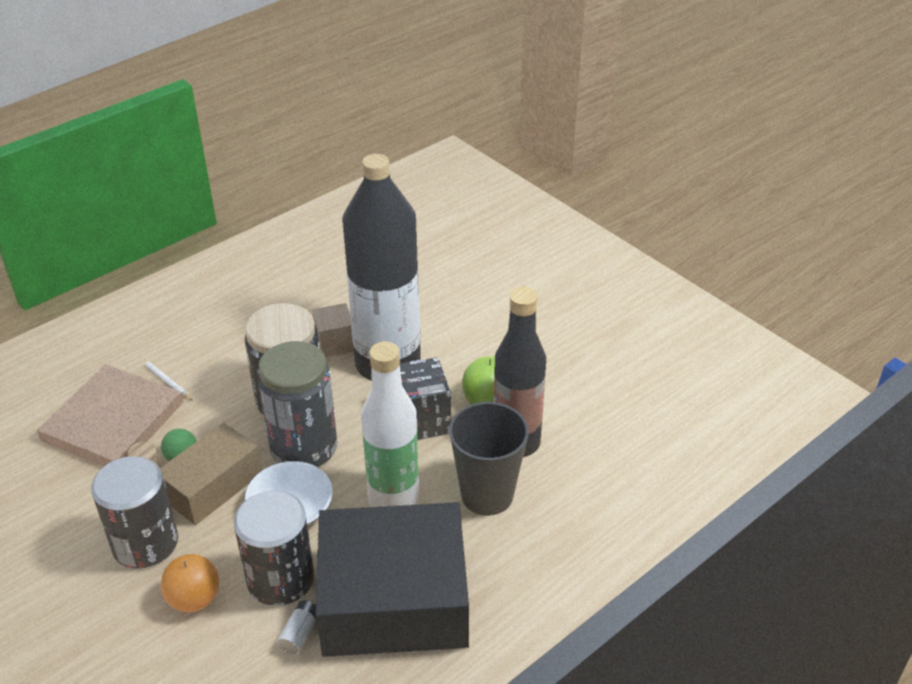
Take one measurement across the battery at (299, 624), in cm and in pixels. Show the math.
Real size ≈ 5.5 cm
Opposite edges: (285, 650), (312, 602)
Size in the image = √((312 − 285)² + (650 − 602)²) = 55 px
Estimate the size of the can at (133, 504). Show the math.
Real size ≈ 12.5 cm
Opposite edges: (118, 459), (154, 565)
Size in the image = √((154 − 118)² + (565 − 459)²) = 112 px
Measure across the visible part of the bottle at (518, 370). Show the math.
Real size ≈ 5.8 cm
Opposite edges: (494, 369), (545, 373)
Size in the image = √((545 − 494)² + (373 − 369)²) = 51 px
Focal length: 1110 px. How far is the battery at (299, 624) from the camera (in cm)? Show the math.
Depth = focal length × real size / size in the image = 1110 × 5.5 / 55 = 111.0 cm
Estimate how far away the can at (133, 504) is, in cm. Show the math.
Depth = focal length × real size / size in the image = 1110 × 12.5 / 112 = 123.9 cm
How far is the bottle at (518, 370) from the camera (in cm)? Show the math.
Depth = focal length × real size / size in the image = 1110 × 5.8 / 51 = 126.2 cm
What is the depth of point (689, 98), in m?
3.64
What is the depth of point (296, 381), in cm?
124.0
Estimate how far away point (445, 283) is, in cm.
159.5
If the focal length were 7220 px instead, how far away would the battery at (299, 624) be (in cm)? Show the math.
Depth = focal length × real size / size in the image = 7220 × 5.5 / 55 = 722.0 cm
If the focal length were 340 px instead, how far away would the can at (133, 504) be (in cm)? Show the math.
Depth = focal length × real size / size in the image = 340 × 12.5 / 112 = 37.9 cm
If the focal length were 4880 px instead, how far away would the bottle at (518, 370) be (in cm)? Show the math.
Depth = focal length × real size / size in the image = 4880 × 5.8 / 51 = 555.0 cm
